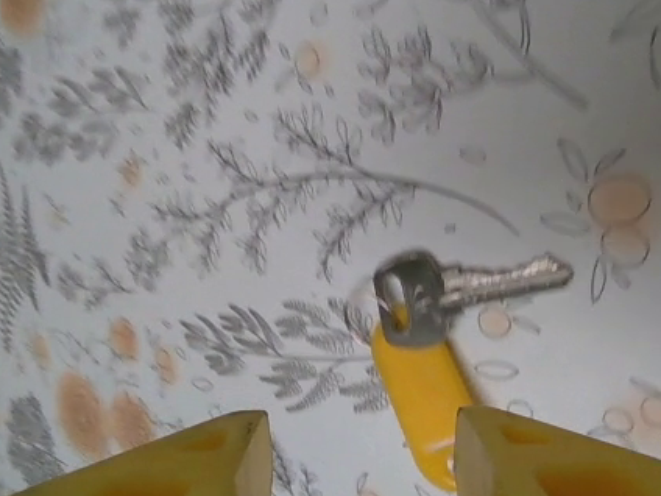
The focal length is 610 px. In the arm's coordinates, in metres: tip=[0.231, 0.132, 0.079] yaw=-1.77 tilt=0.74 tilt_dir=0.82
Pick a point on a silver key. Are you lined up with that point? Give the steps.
Silver key: pixel (476, 286)
Spot straight below the gripper: (528, 333)
Error right in the picture ≈ -0.013 m
Error up in the picture ≈ 0.010 m
Picture right, in the arm's axes = (cos(yaw), sin(yaw)) = (cos(-1.77), sin(-1.77)) = (-0.198, -0.980)
Picture up, in the arm's axes = (-sin(yaw), cos(yaw)) = (0.980, -0.198)
Move = error right * picture right + error up * picture up = -0.013 * (-0.198, -0.980) + 0.010 * (0.980, -0.198) = (0.012, 0.011) m
Goal = tip + move = (0.231, 0.132) + (0.012, 0.011) = (0.243, 0.143) m
Distance to move = sqrt(0.012^2 + 0.011^2) = 0.016 m
Lined up (within 0.02 m)? 0.016 < 0.02, so yes
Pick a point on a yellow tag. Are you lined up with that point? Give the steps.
Yellow tag: pixel (417, 382)
Spot straight below the gripper: (528, 333)
Error right in the picture ≈ -0.028 m
Error up in the picture ≈ -0.017 m
Picture right, in the arm's axes = (cos(yaw), sin(yaw)) = (cos(-1.77), sin(-1.77)) = (-0.198, -0.980)
Picture up, in the arm's axes = (-sin(yaw), cos(yaw)) = (0.980, -0.198)
Move = error right * picture right + error up * picture up = -0.028 * (-0.198, -0.980) + (-0.017) * (0.980, -0.198) = (-0.011, 0.031) m
Goal = tip + move = (0.231, 0.132) + (-0.011, 0.031) = (0.220, 0.163) m
Distance to move = sqrt((-0.011)^2 + 0.031^2) = 0.033 m
Lined up (within 0.02 m)? 0.033 >= 0.02, so no
